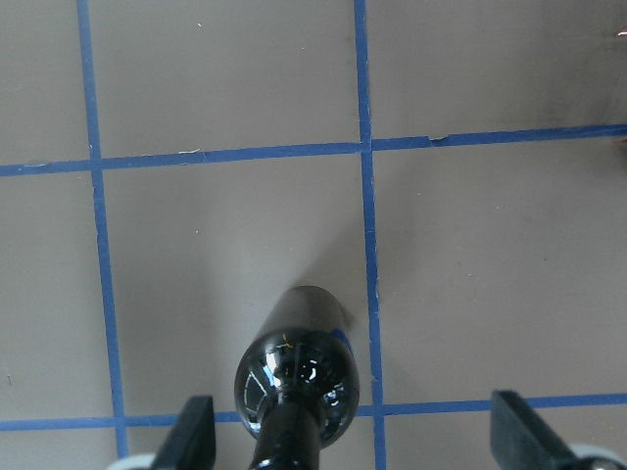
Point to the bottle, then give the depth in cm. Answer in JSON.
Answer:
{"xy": [296, 387], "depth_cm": 23.5}

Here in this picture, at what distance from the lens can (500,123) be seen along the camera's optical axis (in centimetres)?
39.1

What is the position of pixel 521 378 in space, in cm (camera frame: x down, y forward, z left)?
(13.2, 40.8, -18.2)

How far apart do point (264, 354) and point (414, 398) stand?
21.4 cm

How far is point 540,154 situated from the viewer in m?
0.392

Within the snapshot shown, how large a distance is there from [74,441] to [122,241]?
198 mm

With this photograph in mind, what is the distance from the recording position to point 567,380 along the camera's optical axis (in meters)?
0.407

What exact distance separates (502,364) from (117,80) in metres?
0.427

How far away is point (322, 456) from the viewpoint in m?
0.419

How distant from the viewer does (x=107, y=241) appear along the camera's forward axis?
16.18 inches

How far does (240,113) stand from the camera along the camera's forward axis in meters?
0.398

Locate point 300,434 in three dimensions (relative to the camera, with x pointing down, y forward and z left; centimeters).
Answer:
(8.8, 19.6, 0.8)

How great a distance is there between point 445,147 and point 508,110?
2.46 inches

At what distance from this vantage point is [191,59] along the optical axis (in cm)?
39.6

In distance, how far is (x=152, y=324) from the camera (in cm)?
41.6
